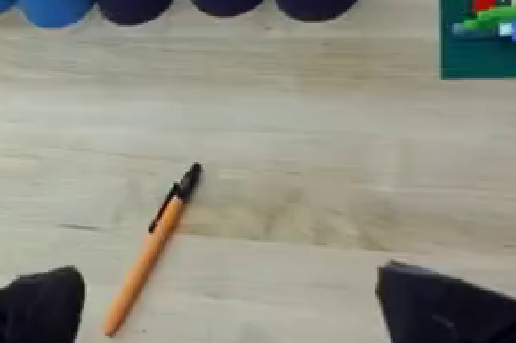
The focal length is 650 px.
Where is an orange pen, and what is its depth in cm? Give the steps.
Position in the image: (161, 228)
Edge pixels: (109, 334), (194, 164)
Size in the image = sqrt((194 - 109)^2 + (334 - 164)^2) = 190 px
Real size ≈ 14.2 cm
Depth = focal length * real size / size in the image = 650 * 14.2 / 190 = 48.6 cm
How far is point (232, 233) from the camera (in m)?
0.478
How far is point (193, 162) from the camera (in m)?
0.509
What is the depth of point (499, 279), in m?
0.428
